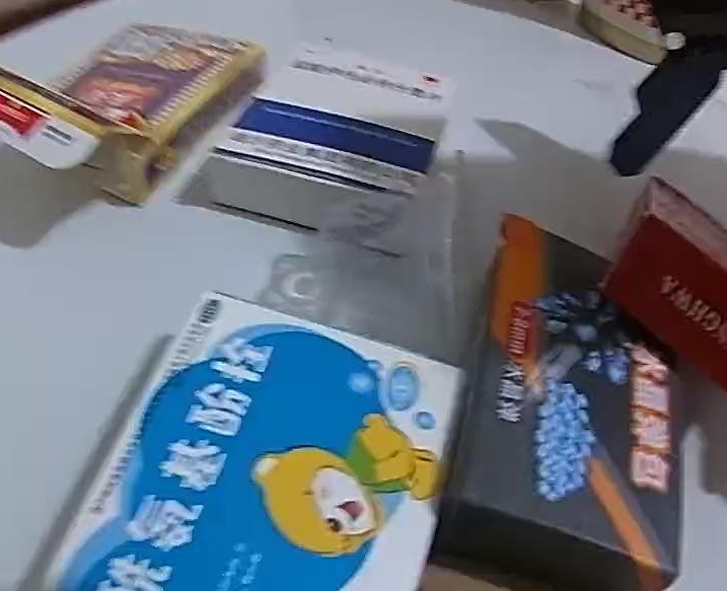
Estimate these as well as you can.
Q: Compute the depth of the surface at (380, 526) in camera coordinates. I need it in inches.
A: 4.1 inches
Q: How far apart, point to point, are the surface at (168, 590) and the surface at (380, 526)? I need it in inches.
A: 1.5 inches
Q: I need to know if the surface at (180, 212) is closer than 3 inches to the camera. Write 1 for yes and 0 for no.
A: 0
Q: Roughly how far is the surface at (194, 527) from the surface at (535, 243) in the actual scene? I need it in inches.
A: 4.2 inches
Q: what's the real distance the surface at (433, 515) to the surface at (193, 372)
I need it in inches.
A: 2.1 inches
